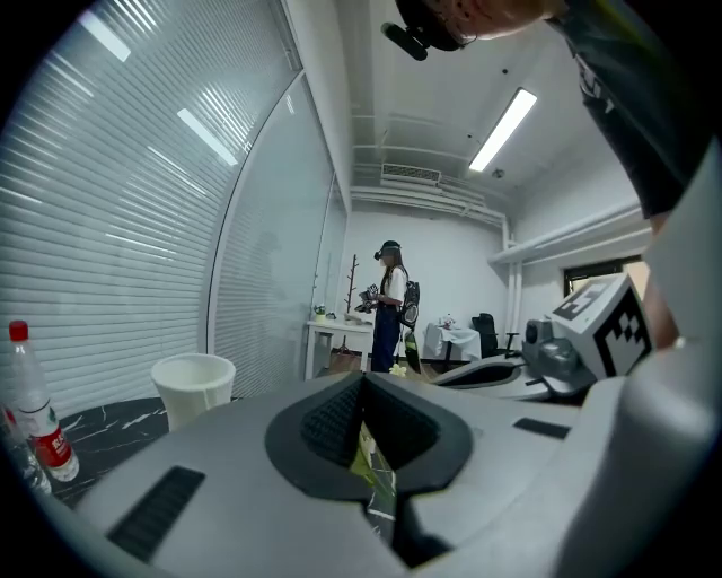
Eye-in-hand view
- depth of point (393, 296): 5.1 feet
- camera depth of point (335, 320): 5.8 feet
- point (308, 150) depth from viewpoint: 3.4 feet
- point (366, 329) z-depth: 5.0 feet
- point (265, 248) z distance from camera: 2.7 feet
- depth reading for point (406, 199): 8.9 feet
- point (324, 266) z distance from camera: 6.3 feet
